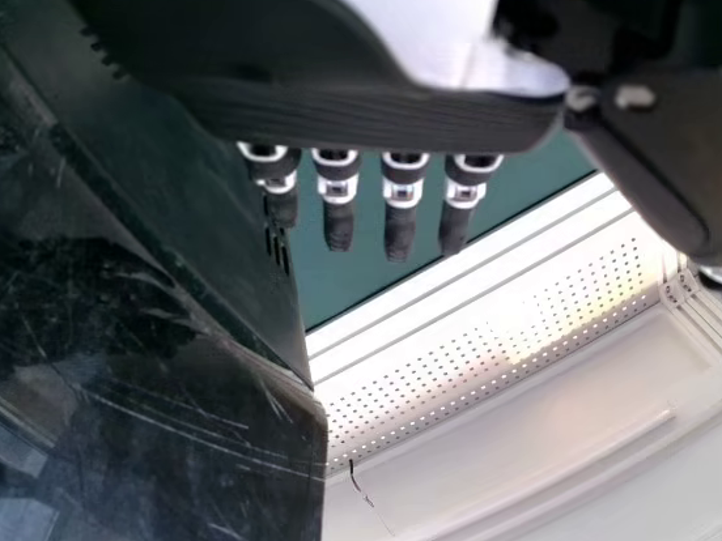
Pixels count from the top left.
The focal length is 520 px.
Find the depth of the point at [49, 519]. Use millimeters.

86 millimeters

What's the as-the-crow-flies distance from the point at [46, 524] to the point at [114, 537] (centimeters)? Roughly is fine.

2 centimeters

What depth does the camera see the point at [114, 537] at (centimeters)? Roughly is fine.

10 centimeters

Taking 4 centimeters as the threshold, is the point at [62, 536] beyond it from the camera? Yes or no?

Yes

